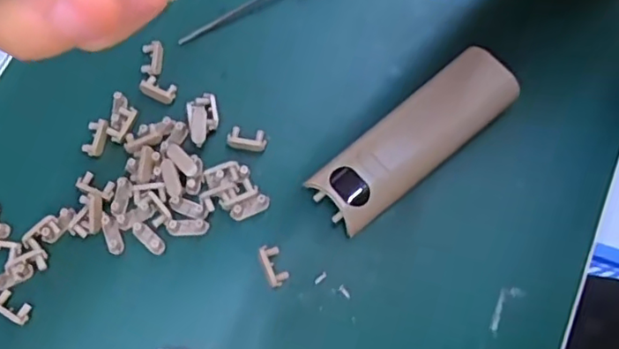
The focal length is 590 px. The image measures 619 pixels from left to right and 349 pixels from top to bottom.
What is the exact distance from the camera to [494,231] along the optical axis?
0.28m

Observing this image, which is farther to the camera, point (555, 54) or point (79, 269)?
point (555, 54)

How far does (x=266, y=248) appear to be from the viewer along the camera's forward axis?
0.27m

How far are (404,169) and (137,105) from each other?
0.14 meters

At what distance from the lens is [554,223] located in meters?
0.29

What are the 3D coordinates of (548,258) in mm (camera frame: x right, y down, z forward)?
(107, 38, 281)

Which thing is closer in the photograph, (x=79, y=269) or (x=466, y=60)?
(x=79, y=269)

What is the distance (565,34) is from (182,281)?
214 mm

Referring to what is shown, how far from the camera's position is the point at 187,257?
27.1cm

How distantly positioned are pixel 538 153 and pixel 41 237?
0.781 feet

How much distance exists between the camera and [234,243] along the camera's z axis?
274 millimetres

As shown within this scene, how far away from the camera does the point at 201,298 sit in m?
0.27

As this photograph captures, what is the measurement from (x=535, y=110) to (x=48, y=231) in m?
0.24

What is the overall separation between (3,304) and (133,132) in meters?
0.10

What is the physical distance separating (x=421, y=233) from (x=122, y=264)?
14.1 cm

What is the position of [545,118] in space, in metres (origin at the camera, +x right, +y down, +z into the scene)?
(0.110, -0.026, 0.296)

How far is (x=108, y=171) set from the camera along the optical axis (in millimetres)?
282

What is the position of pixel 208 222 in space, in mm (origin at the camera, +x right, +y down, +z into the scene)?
(-48, 23, 277)

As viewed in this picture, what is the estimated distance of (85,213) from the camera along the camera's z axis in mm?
268

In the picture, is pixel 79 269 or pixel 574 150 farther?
pixel 574 150

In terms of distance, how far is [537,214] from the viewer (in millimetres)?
287
